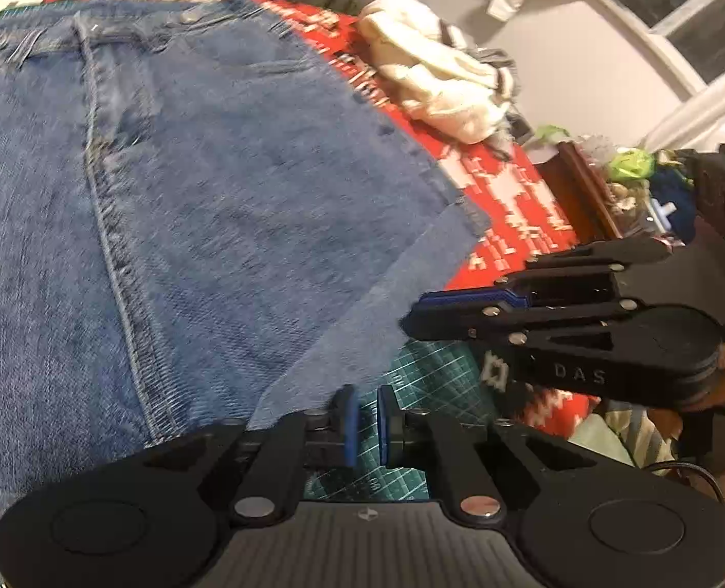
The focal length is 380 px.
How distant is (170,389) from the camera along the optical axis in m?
0.13

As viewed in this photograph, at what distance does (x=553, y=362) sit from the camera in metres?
0.13

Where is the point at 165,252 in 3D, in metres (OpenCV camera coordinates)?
(-0.087, -0.019, 0.152)

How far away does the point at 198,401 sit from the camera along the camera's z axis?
137 millimetres

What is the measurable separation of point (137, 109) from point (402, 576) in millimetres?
237

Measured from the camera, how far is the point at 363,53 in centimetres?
37.4

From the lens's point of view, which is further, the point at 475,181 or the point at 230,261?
the point at 475,181

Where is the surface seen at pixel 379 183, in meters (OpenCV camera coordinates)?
(0.011, -0.076, 0.254)

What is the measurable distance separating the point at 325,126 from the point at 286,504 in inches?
9.74

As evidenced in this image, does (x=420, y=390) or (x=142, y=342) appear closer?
(x=142, y=342)

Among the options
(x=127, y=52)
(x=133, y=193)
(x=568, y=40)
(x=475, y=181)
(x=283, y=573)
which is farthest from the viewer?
(x=568, y=40)

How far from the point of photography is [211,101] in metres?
0.20

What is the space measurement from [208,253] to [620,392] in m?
0.18

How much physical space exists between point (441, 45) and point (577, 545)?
1.357 feet

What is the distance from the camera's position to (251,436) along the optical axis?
95mm

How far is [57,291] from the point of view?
4.65 inches

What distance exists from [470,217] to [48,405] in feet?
1.01

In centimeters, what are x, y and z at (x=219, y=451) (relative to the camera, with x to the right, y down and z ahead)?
(-3.4, 3.7, 8.1)

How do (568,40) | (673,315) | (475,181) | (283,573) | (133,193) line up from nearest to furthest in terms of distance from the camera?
(283,573) → (673,315) → (133,193) → (475,181) → (568,40)

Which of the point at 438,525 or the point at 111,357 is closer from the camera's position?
the point at 438,525

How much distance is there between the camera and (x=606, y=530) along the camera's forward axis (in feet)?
0.14

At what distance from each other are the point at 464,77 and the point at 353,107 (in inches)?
5.19

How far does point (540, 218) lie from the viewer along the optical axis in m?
0.41
